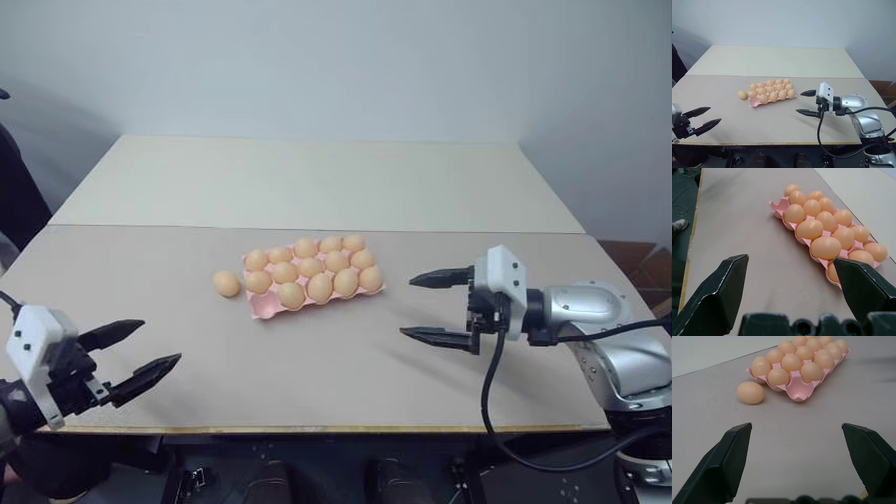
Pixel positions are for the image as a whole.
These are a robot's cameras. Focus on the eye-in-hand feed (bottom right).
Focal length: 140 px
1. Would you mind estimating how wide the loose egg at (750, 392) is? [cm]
about 4.6 centimetres
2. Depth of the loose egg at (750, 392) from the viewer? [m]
about 0.226 metres
